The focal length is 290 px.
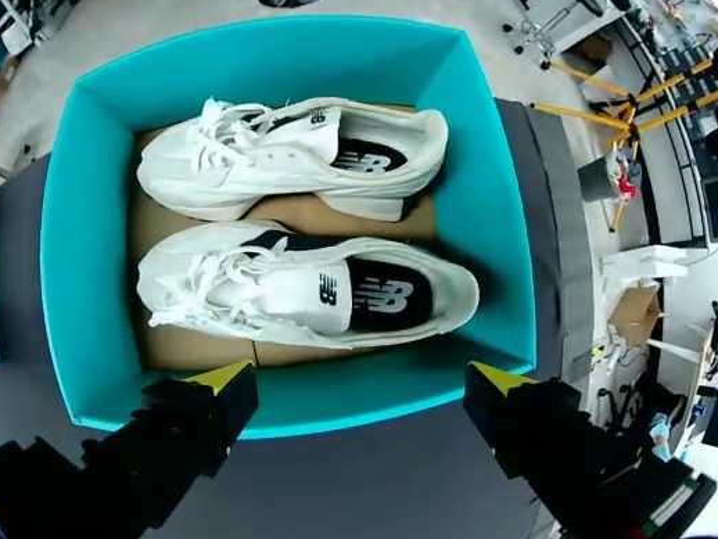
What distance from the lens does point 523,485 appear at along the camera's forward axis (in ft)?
1.138

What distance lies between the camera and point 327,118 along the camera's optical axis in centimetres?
19.0

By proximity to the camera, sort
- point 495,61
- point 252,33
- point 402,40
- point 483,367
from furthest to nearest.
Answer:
point 495,61 → point 402,40 → point 252,33 → point 483,367

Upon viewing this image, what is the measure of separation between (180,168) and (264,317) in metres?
0.149

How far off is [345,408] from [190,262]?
0.158 metres

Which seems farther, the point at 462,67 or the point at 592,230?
the point at 592,230

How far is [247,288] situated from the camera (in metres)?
0.192

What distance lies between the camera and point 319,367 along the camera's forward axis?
26.6cm

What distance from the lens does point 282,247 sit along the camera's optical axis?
0.207m

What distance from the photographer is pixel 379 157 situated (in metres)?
0.262

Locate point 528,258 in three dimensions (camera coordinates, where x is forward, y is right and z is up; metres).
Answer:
(0.186, 0.123, 0.007)

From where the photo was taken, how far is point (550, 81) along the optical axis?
1361mm

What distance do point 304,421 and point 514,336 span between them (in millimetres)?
166

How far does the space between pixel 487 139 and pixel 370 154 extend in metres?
0.111

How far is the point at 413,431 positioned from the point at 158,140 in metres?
0.421

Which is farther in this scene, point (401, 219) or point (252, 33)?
point (401, 219)

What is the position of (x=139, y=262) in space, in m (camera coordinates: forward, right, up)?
(0.256, -0.243, 0.006)

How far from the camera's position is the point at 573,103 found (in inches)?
54.71

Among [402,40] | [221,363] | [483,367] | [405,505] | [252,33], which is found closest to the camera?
[483,367]

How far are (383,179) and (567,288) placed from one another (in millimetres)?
349

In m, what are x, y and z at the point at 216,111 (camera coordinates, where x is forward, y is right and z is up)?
(0.189, -0.115, 0.126)

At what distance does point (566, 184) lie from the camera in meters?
0.371

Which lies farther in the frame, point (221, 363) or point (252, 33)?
point (221, 363)
